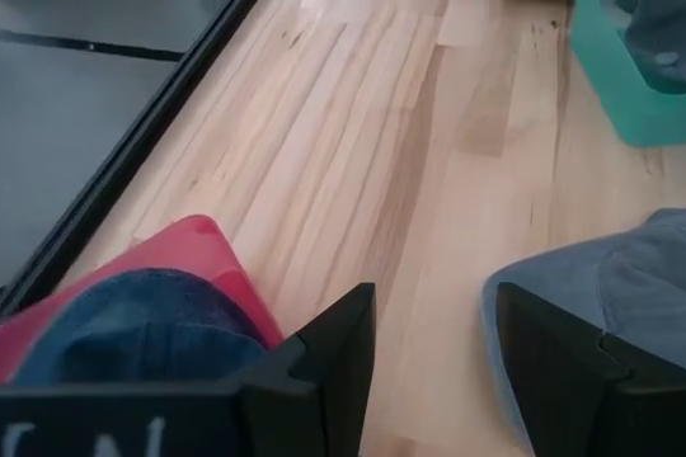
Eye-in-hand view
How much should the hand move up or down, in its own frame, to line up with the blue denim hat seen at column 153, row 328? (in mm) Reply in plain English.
The up/down offset of the blue denim hat seen at column 153, row 328 from the tool axis, in the end effector's frame, is 58 mm down.
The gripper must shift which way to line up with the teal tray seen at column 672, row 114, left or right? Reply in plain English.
In the photo, the teal tray seen at column 672, row 114 is found to the right of the gripper.
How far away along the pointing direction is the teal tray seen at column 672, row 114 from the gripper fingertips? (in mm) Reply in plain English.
The along-axis distance from the fingertips to the teal tray seen at column 672, row 114 works out to 252 mm.
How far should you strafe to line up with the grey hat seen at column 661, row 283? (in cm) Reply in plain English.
Laterally, the grey hat seen at column 661, row 283 lies away from the gripper tips by 15.6 cm to the right.
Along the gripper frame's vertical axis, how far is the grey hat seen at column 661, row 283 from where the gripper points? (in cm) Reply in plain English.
The gripper's vertical error to the grey hat seen at column 661, row 283, expressed in its own frame, is 6.5 cm down.
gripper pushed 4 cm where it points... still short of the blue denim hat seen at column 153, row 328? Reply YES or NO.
YES.
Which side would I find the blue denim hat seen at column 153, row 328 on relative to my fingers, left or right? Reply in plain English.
The side of the gripper that the blue denim hat seen at column 153, row 328 is on is the left.
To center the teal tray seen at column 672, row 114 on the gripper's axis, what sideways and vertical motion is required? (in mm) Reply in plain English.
The sideways and vertical offset from the gripper's axis to the teal tray seen at column 672, row 114 is 212 mm to the right and 32 mm up.
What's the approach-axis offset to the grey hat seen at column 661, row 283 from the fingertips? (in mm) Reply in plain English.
Ignoring sideways offset, the grey hat seen at column 661, row 283 is ahead of the fingertips along the gripper's axis by 139 mm.
